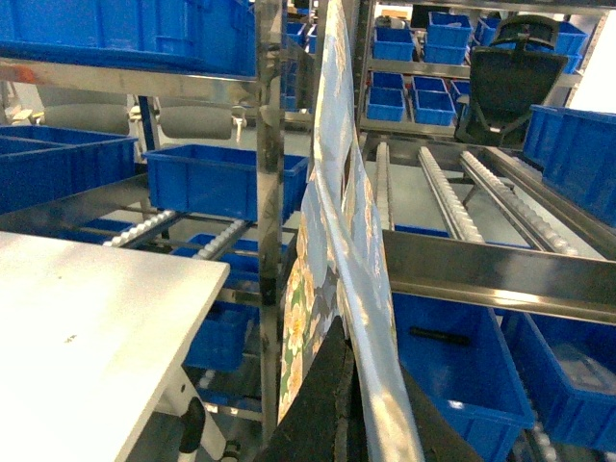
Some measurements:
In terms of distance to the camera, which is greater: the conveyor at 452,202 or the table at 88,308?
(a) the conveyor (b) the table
a
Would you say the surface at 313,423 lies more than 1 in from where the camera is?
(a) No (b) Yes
b
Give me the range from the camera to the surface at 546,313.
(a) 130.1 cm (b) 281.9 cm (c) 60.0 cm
c
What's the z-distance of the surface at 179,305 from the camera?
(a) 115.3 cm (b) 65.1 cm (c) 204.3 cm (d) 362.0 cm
b
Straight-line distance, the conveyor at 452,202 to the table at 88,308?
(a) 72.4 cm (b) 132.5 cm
a
